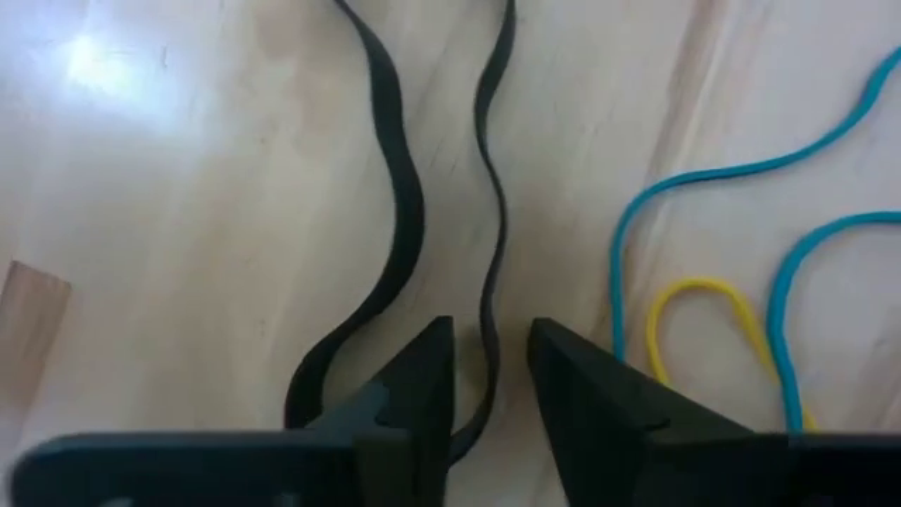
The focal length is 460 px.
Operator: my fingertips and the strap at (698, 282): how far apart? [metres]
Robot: around 0.05m
